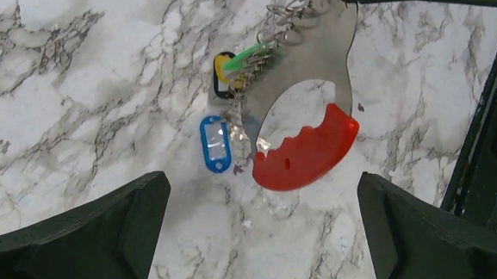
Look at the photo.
Is the blue-tagged key to the right of the curved red fob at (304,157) or to the left of it, in the image?
left
Can you confirm whether the blue-tagged key is wider than 4.7 centimetres? Write 1 for yes and 0 for no.
0
In terms of distance from the camera, is the blue-tagged key closer or farther than the curved red fob?
farther
